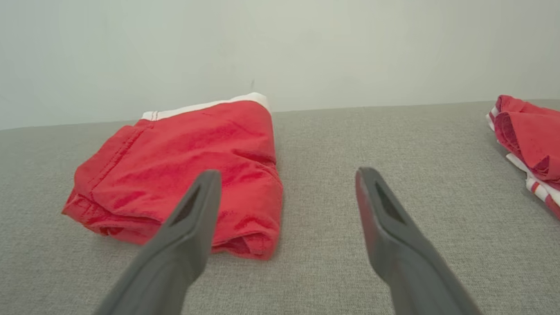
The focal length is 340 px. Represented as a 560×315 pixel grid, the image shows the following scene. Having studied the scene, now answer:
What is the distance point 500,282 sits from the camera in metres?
0.198

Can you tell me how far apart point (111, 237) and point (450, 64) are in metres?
0.540

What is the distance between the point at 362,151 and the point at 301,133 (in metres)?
0.074

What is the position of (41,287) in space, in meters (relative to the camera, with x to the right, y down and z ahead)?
(-0.148, 0.081, 0.217)

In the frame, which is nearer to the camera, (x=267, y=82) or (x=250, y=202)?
(x=250, y=202)

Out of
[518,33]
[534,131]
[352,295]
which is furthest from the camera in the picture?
[518,33]

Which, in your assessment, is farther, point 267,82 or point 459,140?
point 267,82

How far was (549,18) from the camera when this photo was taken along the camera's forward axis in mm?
472

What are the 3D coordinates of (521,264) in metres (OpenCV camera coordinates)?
(0.153, 0.068, 0.207)

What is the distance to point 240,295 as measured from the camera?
0.672ft

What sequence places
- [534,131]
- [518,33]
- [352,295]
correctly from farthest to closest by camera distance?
[518,33] → [534,131] → [352,295]

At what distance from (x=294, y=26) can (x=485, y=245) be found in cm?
45.9

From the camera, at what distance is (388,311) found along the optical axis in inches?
7.45

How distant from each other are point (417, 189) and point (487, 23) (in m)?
0.384

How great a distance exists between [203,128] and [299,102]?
0.388 meters

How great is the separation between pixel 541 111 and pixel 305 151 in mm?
242

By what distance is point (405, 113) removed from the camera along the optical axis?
0.404 m

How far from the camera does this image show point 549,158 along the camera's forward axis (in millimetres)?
240

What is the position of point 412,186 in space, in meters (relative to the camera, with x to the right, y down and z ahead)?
(0.109, 0.024, 0.277)

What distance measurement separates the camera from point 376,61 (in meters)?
0.569

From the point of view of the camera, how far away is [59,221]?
26.5 cm

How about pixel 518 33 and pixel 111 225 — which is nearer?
pixel 111 225

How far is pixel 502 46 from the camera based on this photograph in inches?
20.03
